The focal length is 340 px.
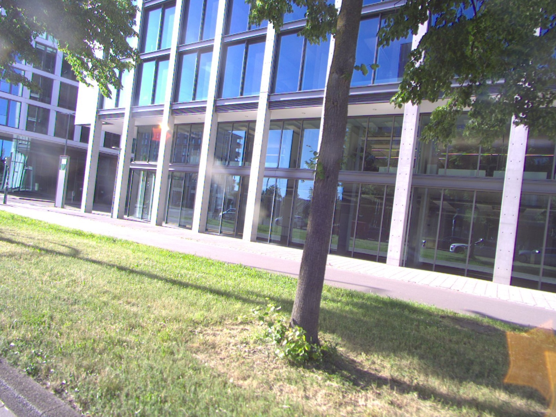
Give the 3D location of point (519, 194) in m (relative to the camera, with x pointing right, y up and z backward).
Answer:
(8.23, 0.47, -11.30)

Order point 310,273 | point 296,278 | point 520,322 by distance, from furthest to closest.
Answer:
point 310,273 → point 296,278 → point 520,322

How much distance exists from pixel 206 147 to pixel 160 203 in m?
4.94

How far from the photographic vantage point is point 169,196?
24191 millimetres

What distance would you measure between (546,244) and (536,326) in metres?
7.60

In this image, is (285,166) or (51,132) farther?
(51,132)

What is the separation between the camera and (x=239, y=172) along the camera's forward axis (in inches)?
813

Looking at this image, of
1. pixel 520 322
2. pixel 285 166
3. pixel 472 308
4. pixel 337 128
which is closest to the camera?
pixel 337 128

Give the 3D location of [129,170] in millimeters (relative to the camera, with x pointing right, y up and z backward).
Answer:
(-10260, 2512, -24428)

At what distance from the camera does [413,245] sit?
16.4 metres

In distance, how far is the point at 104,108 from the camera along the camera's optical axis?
2694 centimetres

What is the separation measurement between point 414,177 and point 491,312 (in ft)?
28.2

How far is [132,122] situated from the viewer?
24335mm

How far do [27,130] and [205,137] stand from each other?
32.1m

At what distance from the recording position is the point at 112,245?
34.1 feet

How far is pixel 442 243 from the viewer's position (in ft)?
47.0

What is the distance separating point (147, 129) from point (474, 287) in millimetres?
24699

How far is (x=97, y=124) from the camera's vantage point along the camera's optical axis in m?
26.5

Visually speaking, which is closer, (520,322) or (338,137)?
(338,137)

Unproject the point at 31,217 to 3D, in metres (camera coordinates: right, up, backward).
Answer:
(-13.13, -0.46, -19.02)

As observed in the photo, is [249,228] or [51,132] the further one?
[51,132]

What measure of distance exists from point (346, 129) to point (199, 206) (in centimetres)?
1697

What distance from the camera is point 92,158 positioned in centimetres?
2645
